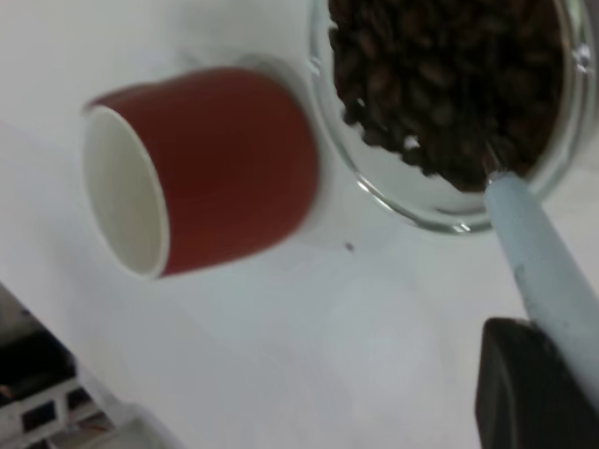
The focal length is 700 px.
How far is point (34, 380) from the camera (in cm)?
311.2
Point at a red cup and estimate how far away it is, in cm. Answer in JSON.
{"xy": [201, 159], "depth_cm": 29.2}
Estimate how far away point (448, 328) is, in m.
0.304
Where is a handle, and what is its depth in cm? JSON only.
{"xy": [562, 305], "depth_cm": 11.2}
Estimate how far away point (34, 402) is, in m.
1.651
